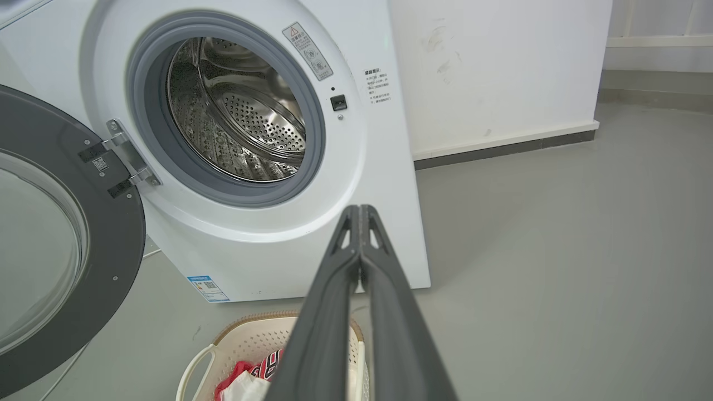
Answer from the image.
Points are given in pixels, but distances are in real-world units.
The distance separating the point at column 101, row 120 and the point at column 155, row 63 is roughly 165 millimeters.
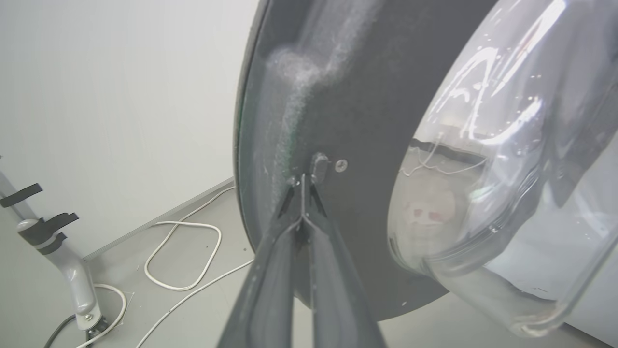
The distance separating the point at column 188, row 26 and the point at column 120, row 117 is roughly 333 millimeters.
